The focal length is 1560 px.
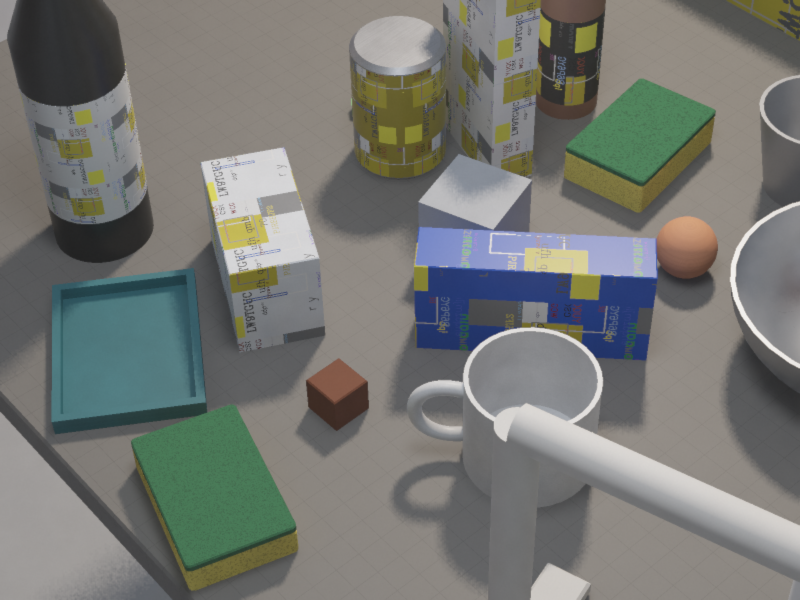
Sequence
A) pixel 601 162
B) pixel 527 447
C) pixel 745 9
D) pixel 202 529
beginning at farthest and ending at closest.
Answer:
1. pixel 745 9
2. pixel 601 162
3. pixel 202 529
4. pixel 527 447

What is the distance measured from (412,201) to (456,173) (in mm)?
79

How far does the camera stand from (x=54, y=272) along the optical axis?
1.174m

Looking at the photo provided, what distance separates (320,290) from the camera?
1088 millimetres

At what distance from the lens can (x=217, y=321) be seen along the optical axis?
1.135 meters

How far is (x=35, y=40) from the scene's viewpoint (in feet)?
3.425

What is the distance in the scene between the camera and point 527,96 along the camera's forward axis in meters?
1.180

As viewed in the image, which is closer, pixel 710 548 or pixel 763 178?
pixel 710 548

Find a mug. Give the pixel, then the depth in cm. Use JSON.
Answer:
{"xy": [511, 382], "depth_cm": 104.9}

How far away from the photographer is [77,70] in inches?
41.54

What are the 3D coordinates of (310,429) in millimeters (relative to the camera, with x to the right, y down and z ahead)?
(-61, 88, 1061)

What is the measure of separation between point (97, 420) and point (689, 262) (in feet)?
1.424

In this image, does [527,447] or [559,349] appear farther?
[559,349]

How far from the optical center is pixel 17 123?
1.301 m

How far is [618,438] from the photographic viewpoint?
1050 mm

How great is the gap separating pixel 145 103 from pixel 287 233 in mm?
295

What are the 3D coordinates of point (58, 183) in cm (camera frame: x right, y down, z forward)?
(-24.7, -8.4, 112.9)

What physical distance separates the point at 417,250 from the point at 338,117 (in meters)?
0.269
